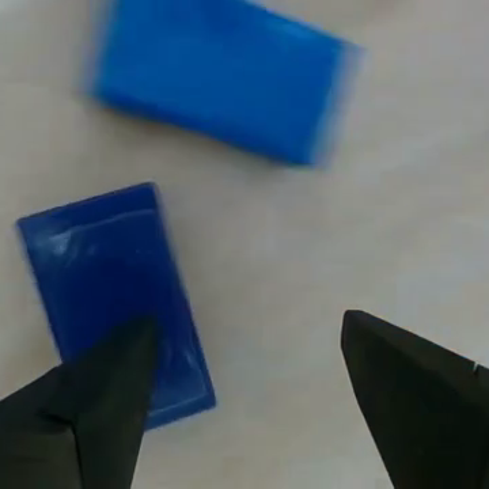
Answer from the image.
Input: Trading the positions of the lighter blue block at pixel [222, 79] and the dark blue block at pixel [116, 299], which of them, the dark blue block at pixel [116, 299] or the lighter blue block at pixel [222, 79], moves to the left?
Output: The lighter blue block
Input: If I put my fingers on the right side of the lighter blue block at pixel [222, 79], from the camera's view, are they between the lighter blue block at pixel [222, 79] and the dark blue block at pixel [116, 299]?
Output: No
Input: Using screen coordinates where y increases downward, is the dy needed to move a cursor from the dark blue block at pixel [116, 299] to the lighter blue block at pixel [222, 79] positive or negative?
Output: Negative
